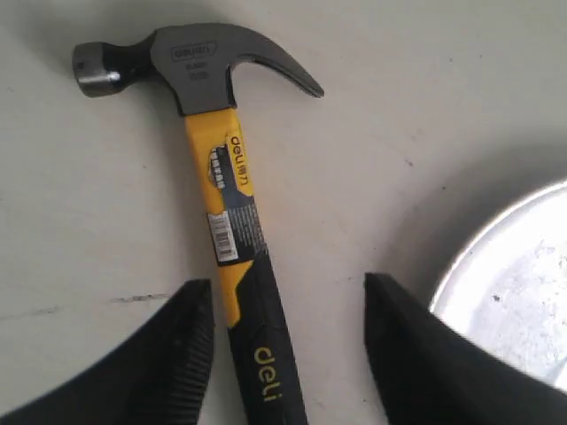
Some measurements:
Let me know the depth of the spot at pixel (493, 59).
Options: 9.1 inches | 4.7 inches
9.1 inches
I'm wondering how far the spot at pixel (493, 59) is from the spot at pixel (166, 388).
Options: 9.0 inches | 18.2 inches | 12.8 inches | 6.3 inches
9.0 inches
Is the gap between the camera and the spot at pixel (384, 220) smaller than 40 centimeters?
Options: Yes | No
Yes
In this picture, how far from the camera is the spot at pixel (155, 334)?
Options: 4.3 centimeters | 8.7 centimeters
8.7 centimeters
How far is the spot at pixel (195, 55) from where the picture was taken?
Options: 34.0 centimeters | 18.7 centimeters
18.7 centimeters
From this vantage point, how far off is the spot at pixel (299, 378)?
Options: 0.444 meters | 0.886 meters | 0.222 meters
0.222 meters
